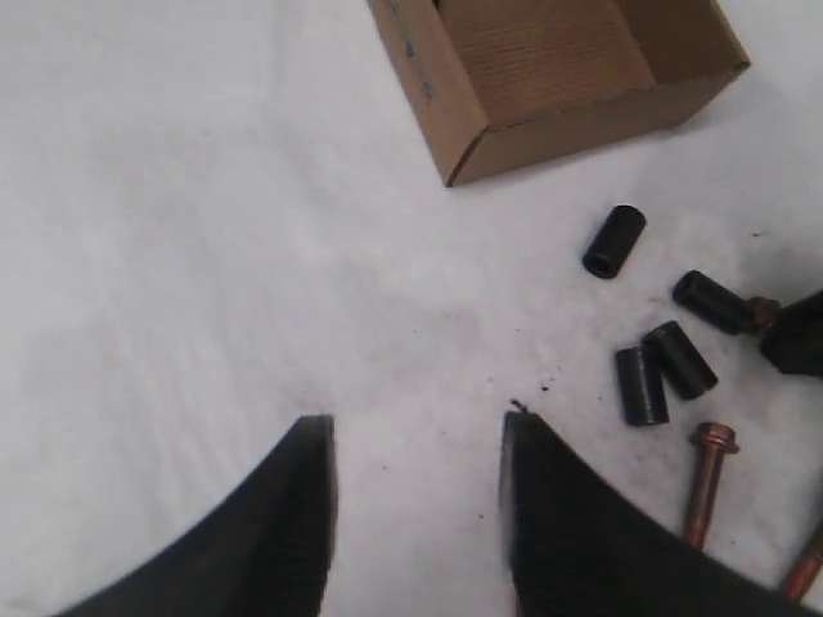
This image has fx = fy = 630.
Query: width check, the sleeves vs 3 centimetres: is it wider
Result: No
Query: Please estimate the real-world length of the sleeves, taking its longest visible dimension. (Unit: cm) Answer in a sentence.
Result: The real-world length of the sleeves comes to approximately 3.8 centimetres.
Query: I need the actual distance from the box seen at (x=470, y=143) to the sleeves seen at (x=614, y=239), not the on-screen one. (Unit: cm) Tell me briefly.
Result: Straight-line distance, the box to the sleeves: 8.6 centimetres.
